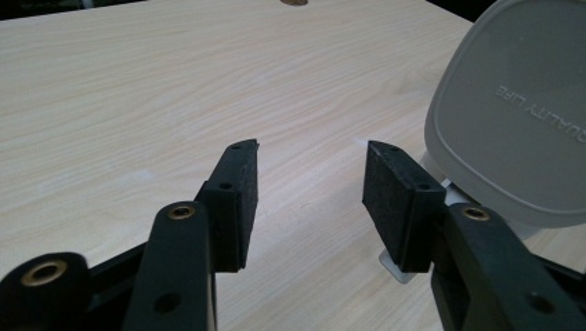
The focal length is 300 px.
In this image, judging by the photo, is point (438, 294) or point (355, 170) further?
point (355, 170)

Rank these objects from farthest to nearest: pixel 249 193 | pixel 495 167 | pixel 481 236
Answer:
pixel 495 167
pixel 249 193
pixel 481 236

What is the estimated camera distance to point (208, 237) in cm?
6.6

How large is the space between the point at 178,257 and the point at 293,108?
0.267 m

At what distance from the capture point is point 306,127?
0.973ft

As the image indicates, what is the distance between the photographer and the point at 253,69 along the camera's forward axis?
0.354 metres

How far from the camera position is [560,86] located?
10.1 centimetres

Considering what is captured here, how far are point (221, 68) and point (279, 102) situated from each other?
0.291 ft

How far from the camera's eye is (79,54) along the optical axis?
0.335 meters

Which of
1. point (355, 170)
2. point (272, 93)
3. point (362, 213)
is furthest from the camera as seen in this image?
point (272, 93)

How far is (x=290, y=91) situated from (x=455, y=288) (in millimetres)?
287

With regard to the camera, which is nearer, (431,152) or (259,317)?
(431,152)

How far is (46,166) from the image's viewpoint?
0.766 feet

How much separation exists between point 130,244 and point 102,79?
0.202 meters

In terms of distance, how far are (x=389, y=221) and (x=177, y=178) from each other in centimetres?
19.1

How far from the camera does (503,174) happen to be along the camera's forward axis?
0.125 meters

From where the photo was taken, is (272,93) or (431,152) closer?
(431,152)

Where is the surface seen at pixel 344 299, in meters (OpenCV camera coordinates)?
(0.034, 0.087, 0.192)

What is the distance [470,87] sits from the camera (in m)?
0.120

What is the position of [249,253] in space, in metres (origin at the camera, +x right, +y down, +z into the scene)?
(-0.029, 0.061, 0.206)

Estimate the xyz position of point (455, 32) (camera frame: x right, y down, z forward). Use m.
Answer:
(0.268, -0.217, 0.486)

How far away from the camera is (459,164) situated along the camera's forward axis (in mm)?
136

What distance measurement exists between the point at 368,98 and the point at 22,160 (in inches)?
12.83
